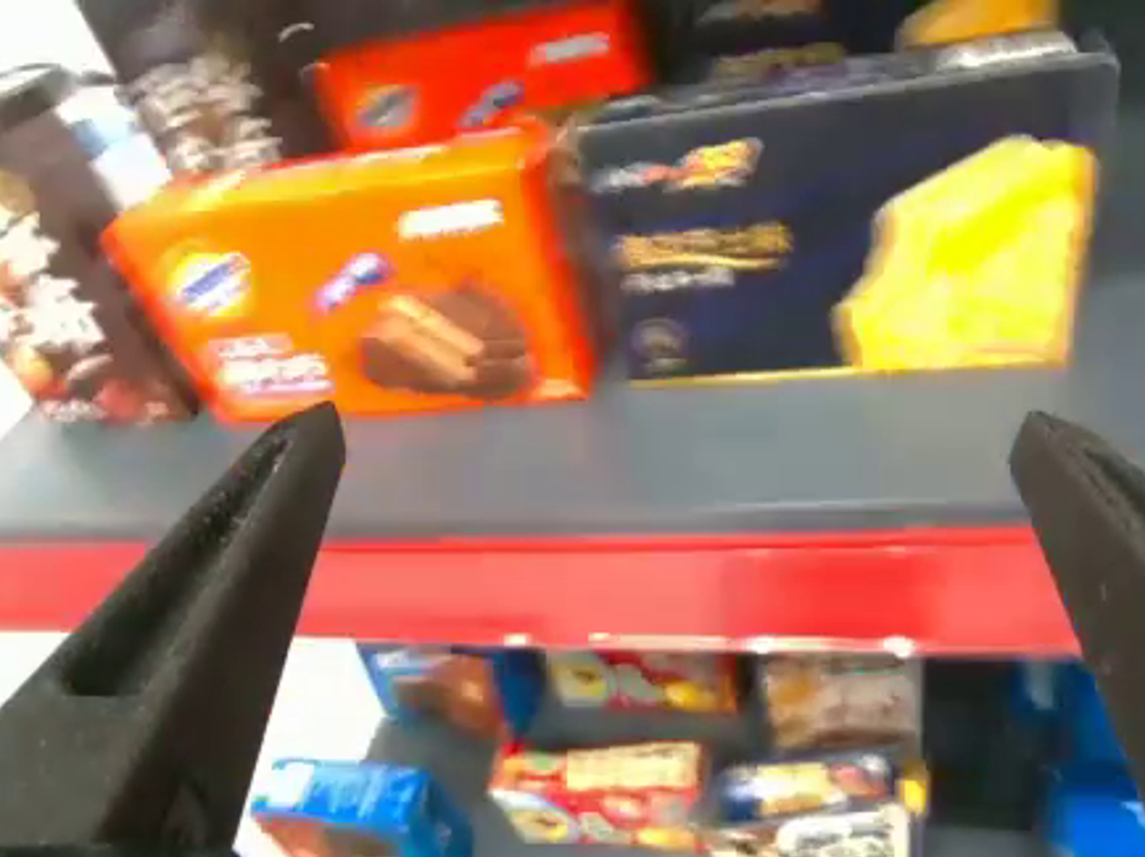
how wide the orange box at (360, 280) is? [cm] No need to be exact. 10 cm
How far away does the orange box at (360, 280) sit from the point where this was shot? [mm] 316 mm
